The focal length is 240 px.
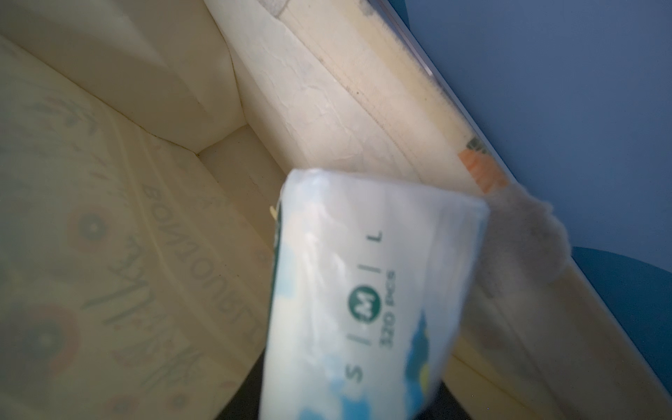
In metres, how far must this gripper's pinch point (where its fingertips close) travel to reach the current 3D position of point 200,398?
0.116

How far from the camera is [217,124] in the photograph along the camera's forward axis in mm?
259

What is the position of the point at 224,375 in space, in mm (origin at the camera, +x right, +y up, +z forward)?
(-76, -111, 163)

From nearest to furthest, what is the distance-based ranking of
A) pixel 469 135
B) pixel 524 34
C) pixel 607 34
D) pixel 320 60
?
pixel 469 135 < pixel 320 60 < pixel 607 34 < pixel 524 34

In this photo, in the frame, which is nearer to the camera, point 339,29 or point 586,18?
point 339,29

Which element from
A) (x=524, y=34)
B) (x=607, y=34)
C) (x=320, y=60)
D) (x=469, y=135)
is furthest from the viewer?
(x=524, y=34)

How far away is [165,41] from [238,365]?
0.635 ft

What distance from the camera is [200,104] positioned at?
0.225m

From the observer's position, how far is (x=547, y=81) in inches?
10.78

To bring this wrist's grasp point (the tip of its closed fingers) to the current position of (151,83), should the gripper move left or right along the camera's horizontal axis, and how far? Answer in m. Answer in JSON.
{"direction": "left", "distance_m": 0.149}

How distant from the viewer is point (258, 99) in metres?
0.203

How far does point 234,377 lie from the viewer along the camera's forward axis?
0.067 m

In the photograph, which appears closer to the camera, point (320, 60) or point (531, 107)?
point (320, 60)

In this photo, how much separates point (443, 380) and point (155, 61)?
0.242m

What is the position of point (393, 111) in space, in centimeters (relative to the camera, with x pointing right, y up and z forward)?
(2.4, 3.5, 9.6)

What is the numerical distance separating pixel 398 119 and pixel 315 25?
0.170 ft

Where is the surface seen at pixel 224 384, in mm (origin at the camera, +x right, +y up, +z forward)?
(-30, -47, 65)

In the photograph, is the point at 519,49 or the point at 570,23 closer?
the point at 570,23

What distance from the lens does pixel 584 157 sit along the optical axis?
0.273 meters

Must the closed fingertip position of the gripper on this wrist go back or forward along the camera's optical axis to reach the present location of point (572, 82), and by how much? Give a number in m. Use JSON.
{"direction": "forward", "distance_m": 0.160}

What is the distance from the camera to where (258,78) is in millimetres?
170

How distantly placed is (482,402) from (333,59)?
0.205 metres

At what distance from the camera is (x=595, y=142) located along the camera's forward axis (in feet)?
0.848

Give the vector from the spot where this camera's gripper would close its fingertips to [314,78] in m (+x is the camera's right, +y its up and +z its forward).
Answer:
(-0.015, 0.109, 0.023)

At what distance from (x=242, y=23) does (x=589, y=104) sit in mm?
344

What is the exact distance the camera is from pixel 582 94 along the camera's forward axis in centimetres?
25.1

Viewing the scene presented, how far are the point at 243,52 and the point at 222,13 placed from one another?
22 millimetres
